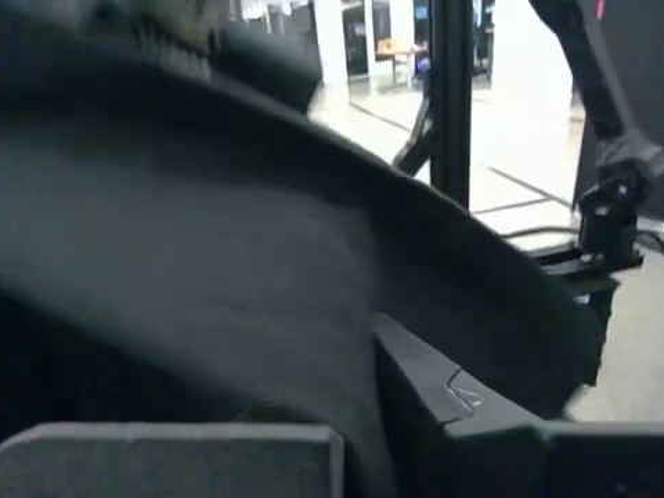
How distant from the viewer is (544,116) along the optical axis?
413.1cm

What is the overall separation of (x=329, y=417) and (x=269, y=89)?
0.120 metres

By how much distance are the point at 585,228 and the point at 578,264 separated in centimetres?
5.5

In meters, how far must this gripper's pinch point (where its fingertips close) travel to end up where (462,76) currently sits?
0.417

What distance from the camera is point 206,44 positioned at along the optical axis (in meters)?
0.147

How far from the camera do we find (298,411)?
0.199ft

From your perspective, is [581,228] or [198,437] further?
[581,228]

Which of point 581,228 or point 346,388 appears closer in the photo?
point 346,388

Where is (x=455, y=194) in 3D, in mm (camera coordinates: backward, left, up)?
(-510, -139, 62)

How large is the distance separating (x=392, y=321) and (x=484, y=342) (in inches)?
2.32

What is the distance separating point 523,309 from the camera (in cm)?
14.8

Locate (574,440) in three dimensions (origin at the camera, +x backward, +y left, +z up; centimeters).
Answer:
(-3.5, -1.9, -1.5)

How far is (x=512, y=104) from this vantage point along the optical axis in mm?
4178

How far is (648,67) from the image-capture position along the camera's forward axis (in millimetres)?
2232

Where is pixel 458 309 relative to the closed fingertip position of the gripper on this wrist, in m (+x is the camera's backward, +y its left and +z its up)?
(-0.033, -0.032, 0.001)

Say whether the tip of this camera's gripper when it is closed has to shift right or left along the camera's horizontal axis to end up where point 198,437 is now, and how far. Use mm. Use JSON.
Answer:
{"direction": "left", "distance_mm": 18}

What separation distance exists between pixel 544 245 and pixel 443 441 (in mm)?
681

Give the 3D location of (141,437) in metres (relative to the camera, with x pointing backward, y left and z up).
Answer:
(-0.034, 0.015, -0.015)

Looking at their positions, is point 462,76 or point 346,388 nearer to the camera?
point 346,388

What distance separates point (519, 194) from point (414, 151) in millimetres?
3128

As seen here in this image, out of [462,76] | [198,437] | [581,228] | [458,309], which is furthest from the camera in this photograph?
[581,228]

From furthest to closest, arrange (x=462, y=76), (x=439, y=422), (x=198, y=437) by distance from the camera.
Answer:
(x=462, y=76)
(x=439, y=422)
(x=198, y=437)

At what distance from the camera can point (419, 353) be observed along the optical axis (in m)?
0.081

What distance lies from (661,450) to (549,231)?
29.28 inches

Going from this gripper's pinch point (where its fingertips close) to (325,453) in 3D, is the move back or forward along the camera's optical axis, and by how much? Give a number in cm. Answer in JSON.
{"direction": "back", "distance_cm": 7.5}

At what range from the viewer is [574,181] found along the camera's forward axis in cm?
329.1

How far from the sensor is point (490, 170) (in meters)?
3.895
